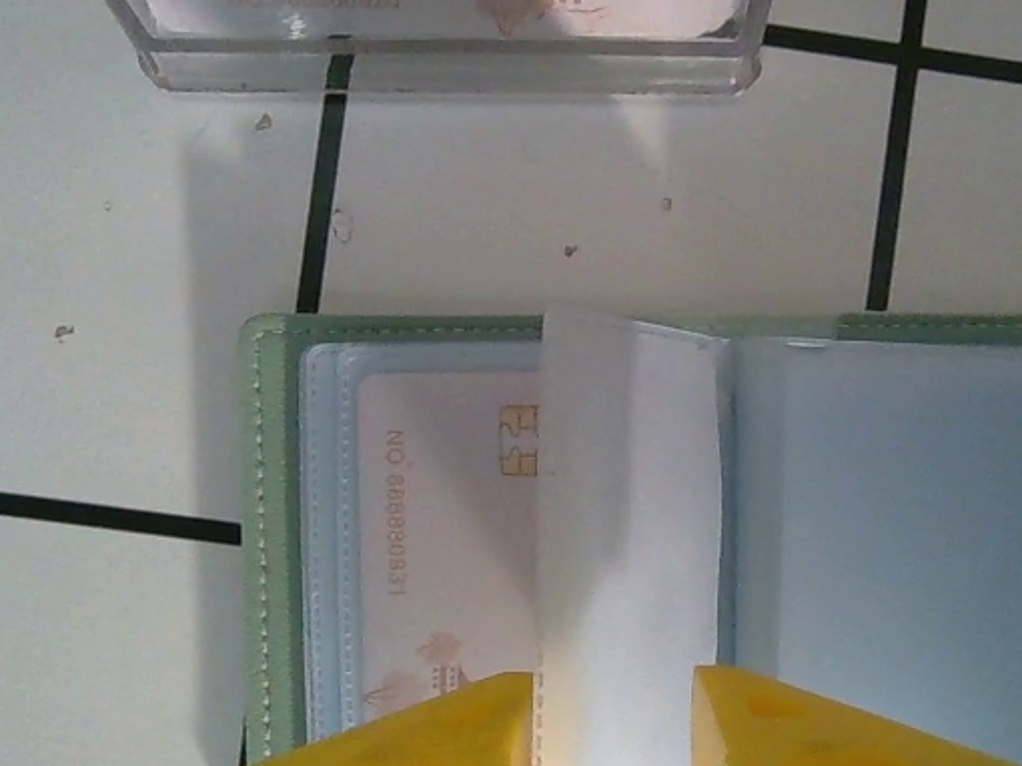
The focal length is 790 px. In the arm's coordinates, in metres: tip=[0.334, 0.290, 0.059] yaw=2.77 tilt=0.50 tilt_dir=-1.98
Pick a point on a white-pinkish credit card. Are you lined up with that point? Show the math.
White-pinkish credit card: pixel (439, 534)
Spot straight below the gripper: (609, 626)
Error right in the picture ≈ -0.028 m
Error up in the picture ≈ 0.018 m
Picture right, in the arm's axes = (cos(yaw), sin(yaw)) = (cos(2.77), sin(2.77)) = (-0.932, 0.363)
Picture up, in the arm's axes = (-sin(yaw), cos(yaw)) = (-0.363, -0.932)
Move = error right · picture right + error up · picture up = -0.028 · (-0.932, 0.363) + 0.018 · (-0.363, -0.932) = (0.020, -0.027) m
Target = tip + move = (0.334, 0.290) + (0.020, -0.027) = (0.354, 0.263) m
Length of the move = √(0.020² + (-0.027)²) = 0.034 m
Lined up (within 0.02 m)? 0.034 ≥ 0.02, so no
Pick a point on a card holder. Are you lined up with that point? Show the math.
Card holder: pixel (960, 534)
Spot straight below the gripper: (609, 626)
Error right in the picture ≈ 0.059 m
Error up in the picture ≈ 0.016 m
Picture right, in the arm's axes = (cos(yaw), sin(yaw)) = (cos(2.77), sin(2.77)) = (-0.932, 0.363)
Picture up, in the arm's axes = (-sin(yaw), cos(yaw)) = (-0.363, -0.932)
Move = error right · picture right + error up · picture up = 0.059 · (-0.932, 0.363) + 0.016 · (-0.363, -0.932) = (-0.061, 0.007) m
Target = tip + move = (0.334, 0.290) + (-0.061, 0.007) = (0.273, 0.297) m
Length of the move = √((-0.061)² + 0.007²) = 0.061 m
Lined up (within 0.02 m)? 0.061 ≥ 0.02, so no
